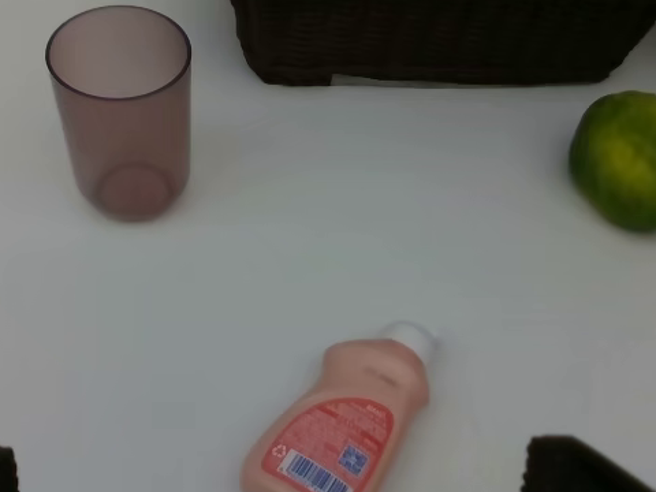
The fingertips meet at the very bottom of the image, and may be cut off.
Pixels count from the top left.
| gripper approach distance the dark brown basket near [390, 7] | 39 cm |
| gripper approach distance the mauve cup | 34 cm |
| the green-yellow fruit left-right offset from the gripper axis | right by 20 cm |
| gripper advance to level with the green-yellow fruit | 33 cm |
